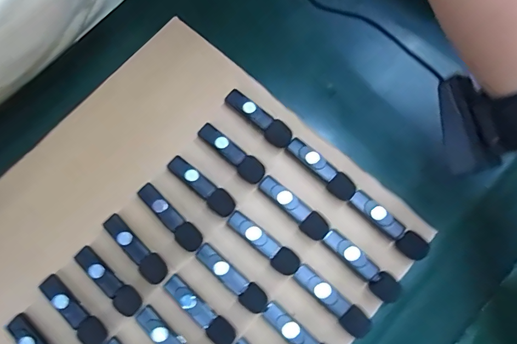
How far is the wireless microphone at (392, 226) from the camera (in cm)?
29.3
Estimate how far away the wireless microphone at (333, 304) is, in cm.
28.1
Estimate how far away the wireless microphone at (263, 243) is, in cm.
29.4
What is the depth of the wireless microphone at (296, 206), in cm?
29.9
